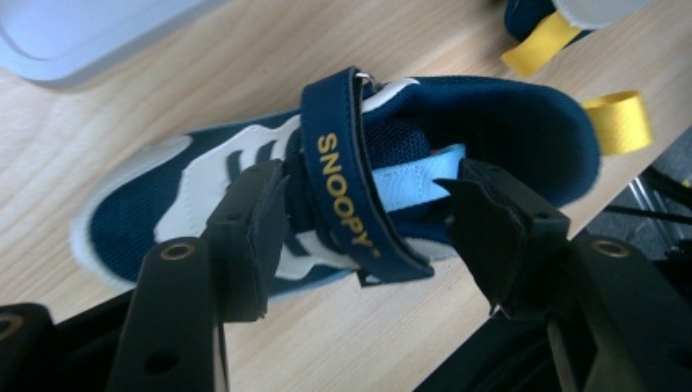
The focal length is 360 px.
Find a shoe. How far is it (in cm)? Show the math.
Location: (372, 138)
Edges: (322, 80), (343, 275)
Span in the image = √((343 - 322)² + (275 - 80)²) = 196 px
Real span ≈ 8.3 cm
Distance from the camera = focal length × real span / span in the image = 360 × 8.3 / 196 = 15.2 cm
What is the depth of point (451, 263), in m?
0.229
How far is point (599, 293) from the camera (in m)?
0.061
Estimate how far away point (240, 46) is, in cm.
19.5
